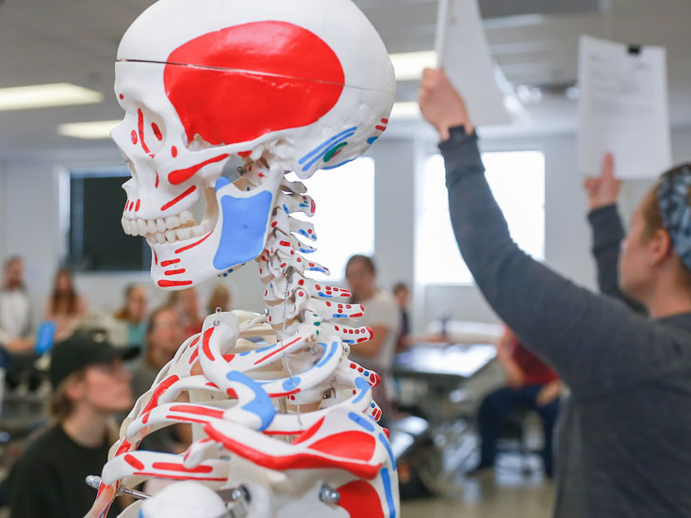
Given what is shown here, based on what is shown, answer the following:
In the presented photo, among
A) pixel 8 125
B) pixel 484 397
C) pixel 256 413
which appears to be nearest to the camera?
pixel 256 413

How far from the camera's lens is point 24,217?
8534 millimetres

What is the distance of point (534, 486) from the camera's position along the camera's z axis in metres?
4.62

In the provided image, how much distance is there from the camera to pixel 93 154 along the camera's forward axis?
26.6 feet

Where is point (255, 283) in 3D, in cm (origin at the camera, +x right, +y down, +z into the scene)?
(-76, 20, 617)

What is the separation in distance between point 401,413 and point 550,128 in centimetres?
340

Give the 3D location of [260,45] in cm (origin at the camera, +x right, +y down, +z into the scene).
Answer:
(-8, -20, 68)

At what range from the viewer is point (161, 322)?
3236 millimetres

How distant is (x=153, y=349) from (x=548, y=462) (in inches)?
103

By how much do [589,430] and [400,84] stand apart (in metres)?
4.06

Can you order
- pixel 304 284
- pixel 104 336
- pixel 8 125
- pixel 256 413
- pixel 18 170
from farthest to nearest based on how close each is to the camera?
pixel 18 170 > pixel 8 125 > pixel 104 336 > pixel 304 284 > pixel 256 413

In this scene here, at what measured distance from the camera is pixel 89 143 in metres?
7.53

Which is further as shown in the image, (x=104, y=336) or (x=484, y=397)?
(x=484, y=397)

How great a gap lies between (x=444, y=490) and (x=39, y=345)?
2.53 m

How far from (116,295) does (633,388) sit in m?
7.81

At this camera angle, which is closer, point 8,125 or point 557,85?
point 557,85

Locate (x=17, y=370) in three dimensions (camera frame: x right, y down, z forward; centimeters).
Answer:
(-199, 68, 438)

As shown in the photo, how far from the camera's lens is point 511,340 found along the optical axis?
491 cm

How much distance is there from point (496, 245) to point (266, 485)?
0.56 m

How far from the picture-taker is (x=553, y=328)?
1037mm

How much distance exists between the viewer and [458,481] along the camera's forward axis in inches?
186

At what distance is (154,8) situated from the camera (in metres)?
0.73

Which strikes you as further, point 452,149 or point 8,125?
point 8,125
